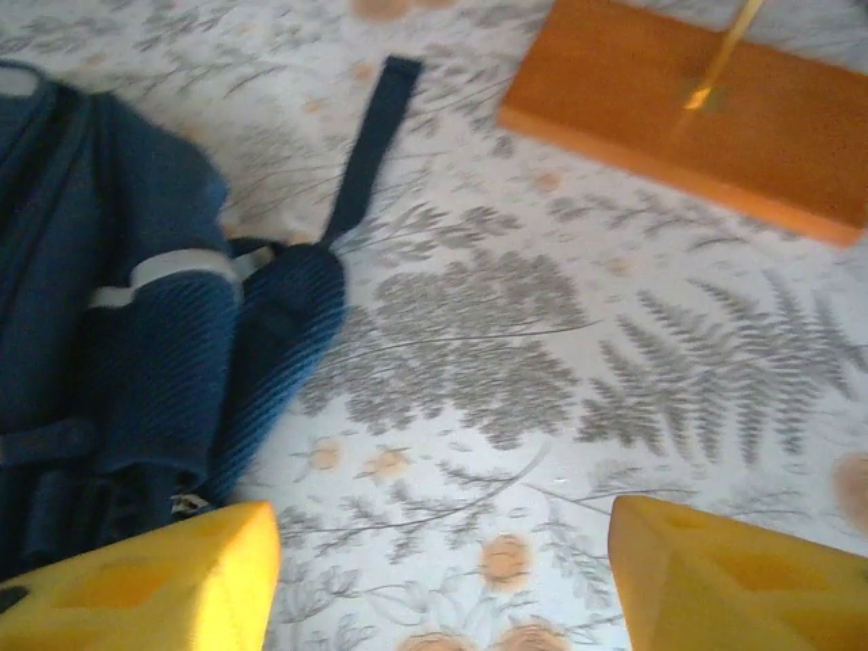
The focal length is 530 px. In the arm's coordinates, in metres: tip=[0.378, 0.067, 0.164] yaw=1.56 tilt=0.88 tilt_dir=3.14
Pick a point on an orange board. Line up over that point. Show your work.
Orange board: pixel (693, 109)
Spot straight below the gripper: (445, 555)
Error right in the image ≈ 0.152 m
Error up in the image ≈ 0.238 m
Image right, in the arm's axes = (cos(yaw), sin(yaw)) = (cos(1.56), sin(1.56)) = (0.011, 1.000)
Image up, in the arm's axes = (-sin(yaw), cos(yaw)) = (-1.000, 0.011)
Move = error right × image right + error up × image up = 0.152 × (0.011, 1.000) + 0.238 × (-1.000, 0.011) = (-0.236, 0.155) m
Target = tip + move = (0.378, 0.067) + (-0.236, 0.155) = (0.142, 0.222) m
Length of the move = √((-0.236)² + 0.155²) = 0.282 m
Lined up before the move (within 0.02 m)? 0.282 ≥ 0.02, so no
